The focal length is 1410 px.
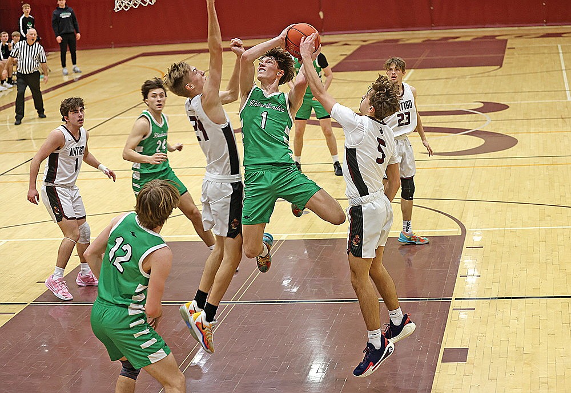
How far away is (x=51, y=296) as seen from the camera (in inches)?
516

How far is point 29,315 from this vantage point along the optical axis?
40.6 ft

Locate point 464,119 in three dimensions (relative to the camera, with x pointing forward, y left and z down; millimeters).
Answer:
(24833, -3155, -1359)

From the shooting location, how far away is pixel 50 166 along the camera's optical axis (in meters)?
12.8

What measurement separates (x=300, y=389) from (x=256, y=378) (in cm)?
47

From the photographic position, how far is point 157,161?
12.3m

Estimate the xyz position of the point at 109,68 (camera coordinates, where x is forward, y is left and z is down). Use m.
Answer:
(41.58, 5.18, -3.77)

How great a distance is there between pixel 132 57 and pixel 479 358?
120ft

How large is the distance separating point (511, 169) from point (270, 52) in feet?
28.4

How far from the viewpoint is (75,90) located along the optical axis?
35.5 metres

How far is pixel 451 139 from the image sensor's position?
2249 cm

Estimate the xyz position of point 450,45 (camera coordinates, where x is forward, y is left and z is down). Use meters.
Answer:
(41.16, -4.81, -4.40)

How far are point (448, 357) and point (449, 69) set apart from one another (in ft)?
81.3

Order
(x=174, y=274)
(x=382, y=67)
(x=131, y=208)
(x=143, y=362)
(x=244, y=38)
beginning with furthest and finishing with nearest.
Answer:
(x=244, y=38) > (x=382, y=67) > (x=131, y=208) > (x=174, y=274) > (x=143, y=362)

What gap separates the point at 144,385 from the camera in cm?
988

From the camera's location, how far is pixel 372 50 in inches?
1635

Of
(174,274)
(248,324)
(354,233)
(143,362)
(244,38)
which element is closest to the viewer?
(143,362)

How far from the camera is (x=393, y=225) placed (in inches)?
610

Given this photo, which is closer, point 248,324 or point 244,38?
point 248,324

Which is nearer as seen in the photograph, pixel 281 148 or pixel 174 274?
pixel 281 148

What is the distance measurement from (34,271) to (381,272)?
5449 millimetres

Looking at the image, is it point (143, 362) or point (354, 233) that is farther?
point (354, 233)

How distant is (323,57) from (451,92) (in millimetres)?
10198
